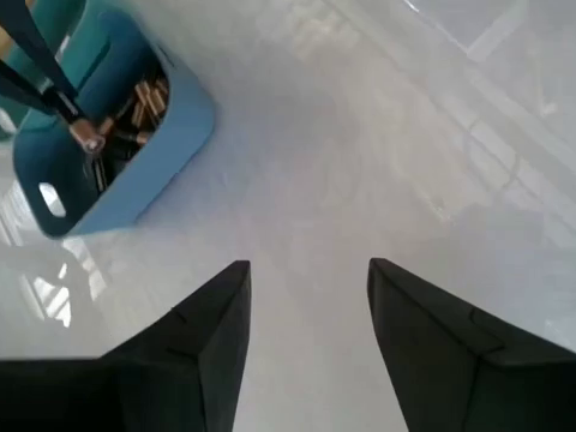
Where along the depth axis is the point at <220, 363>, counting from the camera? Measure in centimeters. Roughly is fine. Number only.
7
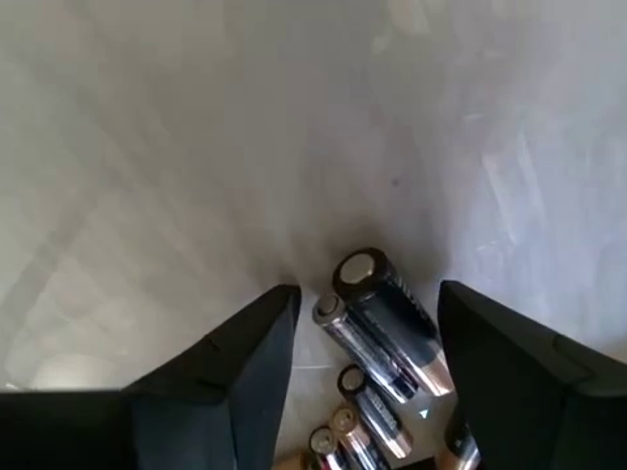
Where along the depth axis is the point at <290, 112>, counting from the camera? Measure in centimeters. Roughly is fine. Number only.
8
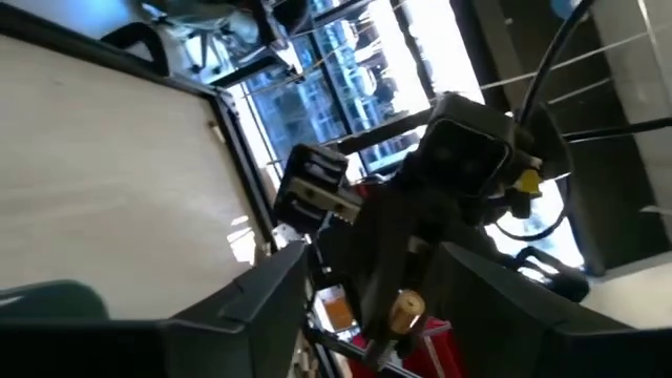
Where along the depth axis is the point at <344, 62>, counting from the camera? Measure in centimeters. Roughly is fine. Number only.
313
